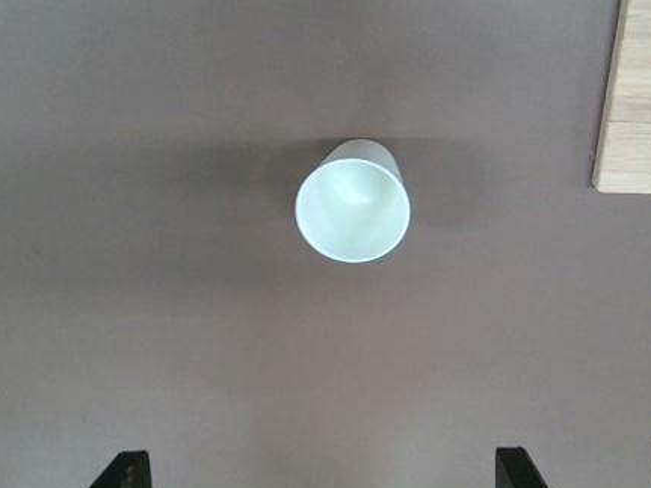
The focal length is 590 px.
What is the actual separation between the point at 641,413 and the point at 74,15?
0.591 m

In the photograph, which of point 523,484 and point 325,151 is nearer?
point 523,484

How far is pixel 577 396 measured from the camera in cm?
53.2

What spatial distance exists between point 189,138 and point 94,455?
390 mm

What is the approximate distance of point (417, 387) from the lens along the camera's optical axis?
0.551 metres

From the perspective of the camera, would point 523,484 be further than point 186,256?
No

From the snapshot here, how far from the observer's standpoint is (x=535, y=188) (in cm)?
45.0

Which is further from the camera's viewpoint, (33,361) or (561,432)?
(33,361)

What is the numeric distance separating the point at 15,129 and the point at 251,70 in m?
0.206

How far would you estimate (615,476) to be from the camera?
1.864 feet

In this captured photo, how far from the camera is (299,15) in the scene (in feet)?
1.377

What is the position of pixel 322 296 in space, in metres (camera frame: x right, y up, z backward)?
(-0.002, -0.047, -0.522)

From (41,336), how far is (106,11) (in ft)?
1.053

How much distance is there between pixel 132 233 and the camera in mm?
519

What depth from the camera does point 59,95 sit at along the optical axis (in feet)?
1.549

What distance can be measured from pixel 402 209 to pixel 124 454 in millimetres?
286

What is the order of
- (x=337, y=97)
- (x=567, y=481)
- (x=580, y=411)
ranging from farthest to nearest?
(x=567, y=481), (x=580, y=411), (x=337, y=97)

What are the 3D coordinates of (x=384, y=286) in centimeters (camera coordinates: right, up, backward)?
(5.2, -3.7, -50.8)

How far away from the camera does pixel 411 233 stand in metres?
0.483

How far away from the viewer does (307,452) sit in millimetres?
607

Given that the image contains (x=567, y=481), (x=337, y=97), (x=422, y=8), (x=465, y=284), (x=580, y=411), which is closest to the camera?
(x=422, y=8)

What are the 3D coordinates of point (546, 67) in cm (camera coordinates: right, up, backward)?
(15.9, 12.7, -41.0)

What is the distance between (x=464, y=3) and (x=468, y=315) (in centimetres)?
25.6
